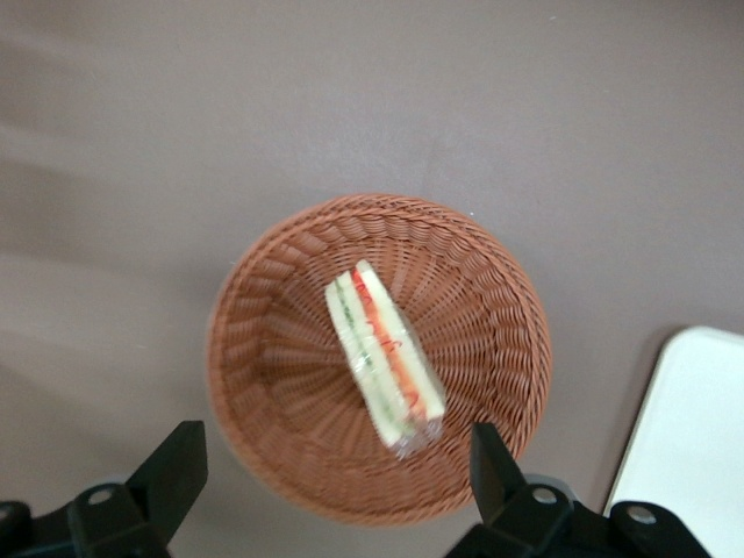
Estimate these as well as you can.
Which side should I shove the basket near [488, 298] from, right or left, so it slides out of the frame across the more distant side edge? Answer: Right
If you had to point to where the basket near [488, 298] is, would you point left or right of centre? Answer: Right
